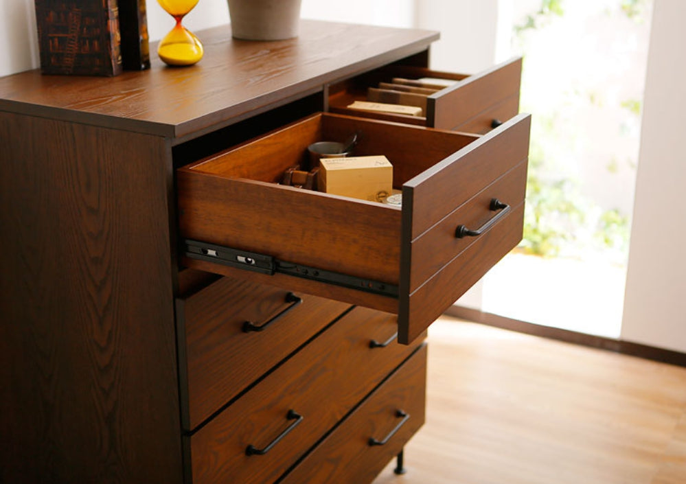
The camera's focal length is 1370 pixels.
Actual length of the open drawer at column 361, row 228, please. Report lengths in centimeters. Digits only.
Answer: 46
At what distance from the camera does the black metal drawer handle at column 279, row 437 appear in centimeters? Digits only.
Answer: 213
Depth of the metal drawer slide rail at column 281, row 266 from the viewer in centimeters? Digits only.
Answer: 183
